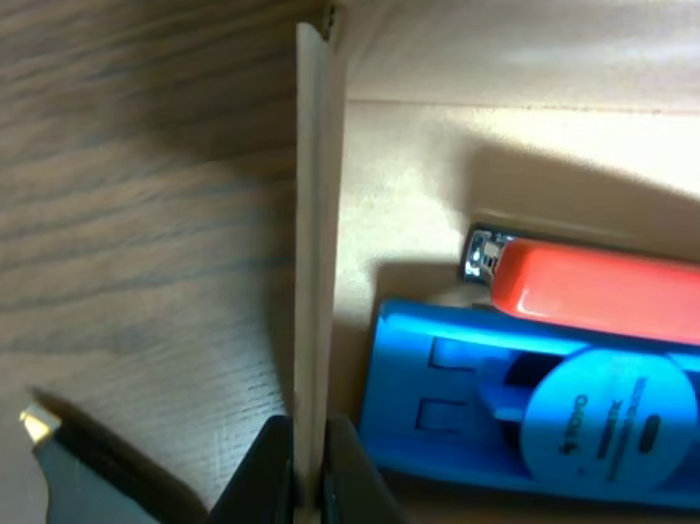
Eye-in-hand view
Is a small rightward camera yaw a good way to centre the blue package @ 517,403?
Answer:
yes
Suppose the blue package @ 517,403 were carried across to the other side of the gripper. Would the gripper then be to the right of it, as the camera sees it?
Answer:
yes
